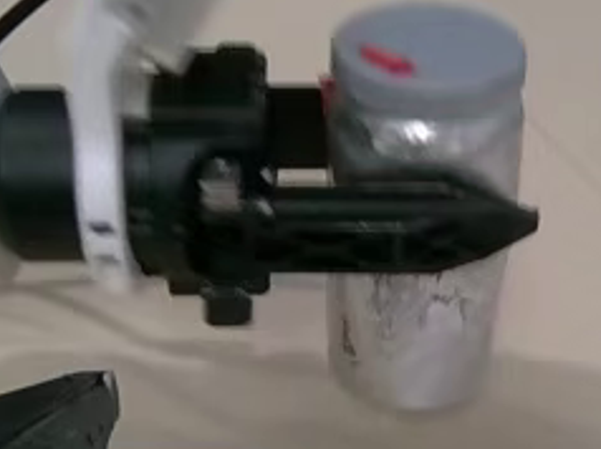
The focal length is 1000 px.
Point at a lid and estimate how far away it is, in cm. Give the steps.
Position in the image: (415, 56)
Opposite edges: (332, 59), (523, 59)
Span in the image = 523 − 332 = 191 px
True span ≈ 4.9 cm
Depth = focal length × true span / span in the image = 1000 × 4.9 / 191 = 25.7 cm
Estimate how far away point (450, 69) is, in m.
0.247
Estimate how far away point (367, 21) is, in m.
0.264
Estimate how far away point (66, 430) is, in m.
0.091
